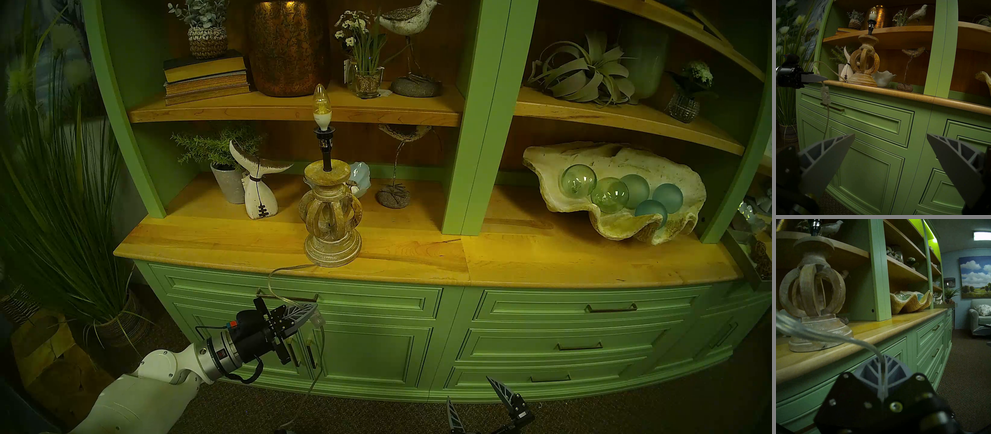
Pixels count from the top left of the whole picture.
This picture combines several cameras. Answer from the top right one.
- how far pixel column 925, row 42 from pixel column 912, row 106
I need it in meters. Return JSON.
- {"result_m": 0.432}
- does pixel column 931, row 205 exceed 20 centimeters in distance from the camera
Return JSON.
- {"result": true}
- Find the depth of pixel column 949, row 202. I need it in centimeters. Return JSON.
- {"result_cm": 31.1}
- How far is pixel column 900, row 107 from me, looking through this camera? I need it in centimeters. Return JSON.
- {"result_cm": 36.2}
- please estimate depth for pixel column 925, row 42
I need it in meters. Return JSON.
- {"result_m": 0.537}
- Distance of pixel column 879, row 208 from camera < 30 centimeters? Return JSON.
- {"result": false}
